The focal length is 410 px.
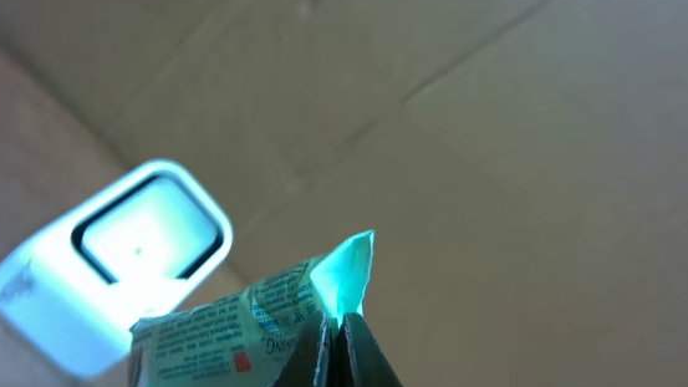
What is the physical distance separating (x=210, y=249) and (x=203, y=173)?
0.109 m

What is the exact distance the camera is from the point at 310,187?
0.369 m

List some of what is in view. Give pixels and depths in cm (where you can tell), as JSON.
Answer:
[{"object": "scanner", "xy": [115, 269], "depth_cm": 25.1}, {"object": "teal snack packet", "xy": [239, 330]}]

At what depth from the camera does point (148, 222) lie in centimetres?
27.5

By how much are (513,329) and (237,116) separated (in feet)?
1.096

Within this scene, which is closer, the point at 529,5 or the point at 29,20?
the point at 529,5

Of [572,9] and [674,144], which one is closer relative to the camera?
[572,9]

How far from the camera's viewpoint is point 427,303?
0.410 meters

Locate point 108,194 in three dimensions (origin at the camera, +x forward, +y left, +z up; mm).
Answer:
(265, 157, -1)

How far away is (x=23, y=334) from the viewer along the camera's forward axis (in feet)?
0.824

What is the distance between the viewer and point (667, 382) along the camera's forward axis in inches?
15.65

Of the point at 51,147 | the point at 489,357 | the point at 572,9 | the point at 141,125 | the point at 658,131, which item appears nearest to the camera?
the point at 572,9

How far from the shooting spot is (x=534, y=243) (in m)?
0.354

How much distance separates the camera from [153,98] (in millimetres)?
352

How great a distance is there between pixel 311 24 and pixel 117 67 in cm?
17.9

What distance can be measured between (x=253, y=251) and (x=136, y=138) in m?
0.157

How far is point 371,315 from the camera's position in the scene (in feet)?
1.415

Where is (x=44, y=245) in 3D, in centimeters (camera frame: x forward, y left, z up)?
(23.4, 17.8, -3.1)
